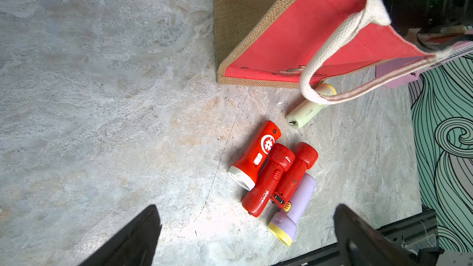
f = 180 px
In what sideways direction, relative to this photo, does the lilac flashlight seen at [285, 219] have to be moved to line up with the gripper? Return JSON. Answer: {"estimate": "left"}
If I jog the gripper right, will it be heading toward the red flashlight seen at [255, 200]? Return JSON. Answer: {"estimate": true}
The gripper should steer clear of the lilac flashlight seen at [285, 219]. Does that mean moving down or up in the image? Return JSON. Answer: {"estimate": "up"}
